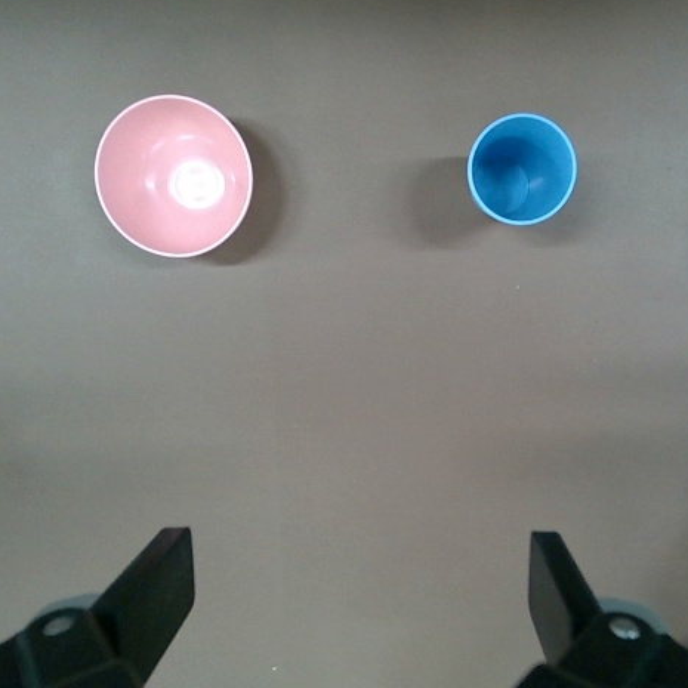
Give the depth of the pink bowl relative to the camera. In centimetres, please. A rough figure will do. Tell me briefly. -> About 53 cm from the camera.
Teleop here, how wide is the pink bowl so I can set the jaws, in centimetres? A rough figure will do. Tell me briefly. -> Around 13 cm across.
